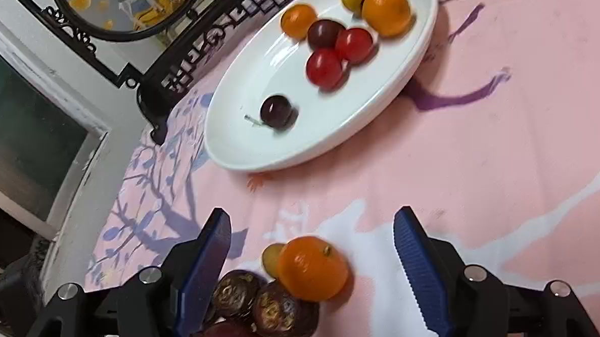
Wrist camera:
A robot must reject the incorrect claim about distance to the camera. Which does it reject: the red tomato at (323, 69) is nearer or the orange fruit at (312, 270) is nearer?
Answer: the red tomato is nearer
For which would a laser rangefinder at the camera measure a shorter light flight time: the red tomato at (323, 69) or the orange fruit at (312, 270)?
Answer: the orange fruit
